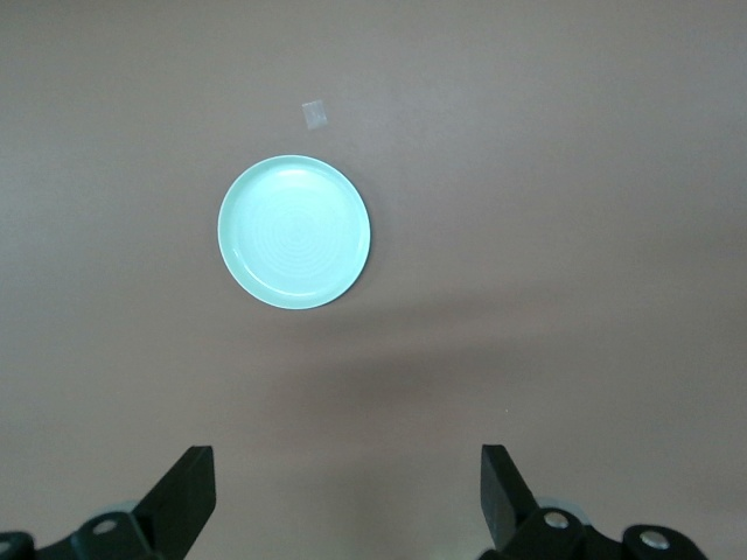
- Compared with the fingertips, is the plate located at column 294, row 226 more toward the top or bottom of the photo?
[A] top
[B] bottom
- [A]
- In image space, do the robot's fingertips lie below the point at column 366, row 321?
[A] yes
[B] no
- [A]
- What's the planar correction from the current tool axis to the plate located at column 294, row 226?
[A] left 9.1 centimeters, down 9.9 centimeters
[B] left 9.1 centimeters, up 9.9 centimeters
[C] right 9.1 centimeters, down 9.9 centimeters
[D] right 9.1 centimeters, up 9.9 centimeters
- [B]
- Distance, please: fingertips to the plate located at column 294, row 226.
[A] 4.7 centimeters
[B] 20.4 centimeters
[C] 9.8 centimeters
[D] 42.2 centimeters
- [D]
